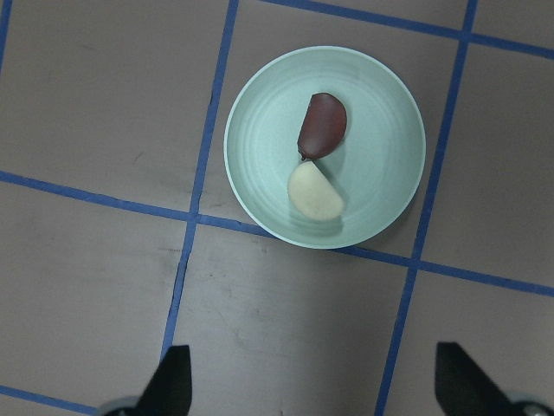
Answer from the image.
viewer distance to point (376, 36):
41.6 centimetres
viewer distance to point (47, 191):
43.9 centimetres
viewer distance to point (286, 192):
42.7 centimetres
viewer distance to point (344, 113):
38.4 centimetres
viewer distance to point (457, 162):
42.1 centimetres
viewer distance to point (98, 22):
42.7 centimetres
